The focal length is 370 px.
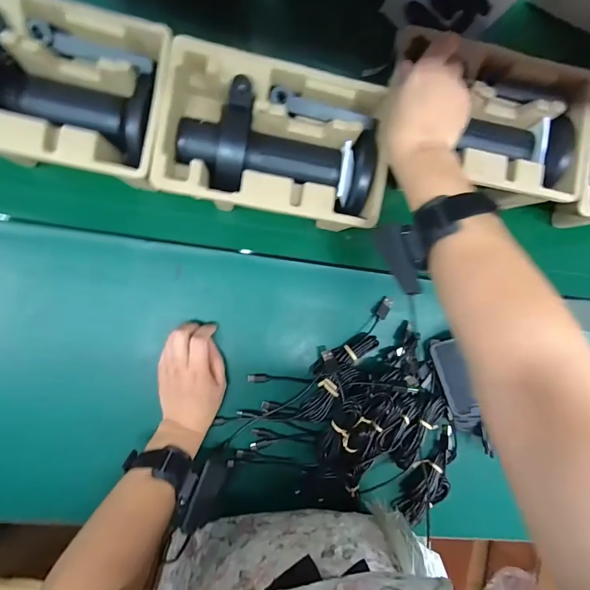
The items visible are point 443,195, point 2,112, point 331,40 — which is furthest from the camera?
point 331,40

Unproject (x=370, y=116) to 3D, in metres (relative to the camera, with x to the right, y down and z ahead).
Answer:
(0.081, -0.192, 0.396)

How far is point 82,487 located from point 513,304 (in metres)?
0.562

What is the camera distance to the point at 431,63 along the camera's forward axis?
12.87 inches

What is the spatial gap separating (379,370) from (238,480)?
0.227 metres

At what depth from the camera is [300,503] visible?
1.527 feet

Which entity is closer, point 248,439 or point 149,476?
point 149,476

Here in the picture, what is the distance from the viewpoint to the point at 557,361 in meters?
0.216

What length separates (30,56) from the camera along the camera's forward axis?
1.113 ft

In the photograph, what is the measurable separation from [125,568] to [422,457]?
36.4 cm

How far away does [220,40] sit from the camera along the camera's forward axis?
0.532 meters

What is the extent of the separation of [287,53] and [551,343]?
541mm

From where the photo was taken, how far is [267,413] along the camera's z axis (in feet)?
1.522

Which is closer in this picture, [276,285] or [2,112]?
[2,112]

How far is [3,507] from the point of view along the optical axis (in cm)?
45.6

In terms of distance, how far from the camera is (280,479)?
0.468 m

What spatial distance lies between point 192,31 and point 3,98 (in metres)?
0.280

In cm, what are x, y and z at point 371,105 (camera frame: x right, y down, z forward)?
(7.9, -19.7, 38.2)

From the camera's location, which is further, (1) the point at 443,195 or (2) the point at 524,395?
(1) the point at 443,195

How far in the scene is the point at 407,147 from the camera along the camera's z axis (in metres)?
0.323

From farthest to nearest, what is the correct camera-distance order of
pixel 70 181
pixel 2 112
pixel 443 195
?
pixel 70 181 > pixel 2 112 > pixel 443 195

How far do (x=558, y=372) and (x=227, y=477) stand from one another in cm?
38.5

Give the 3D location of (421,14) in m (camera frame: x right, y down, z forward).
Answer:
(0.152, -0.337, 0.443)
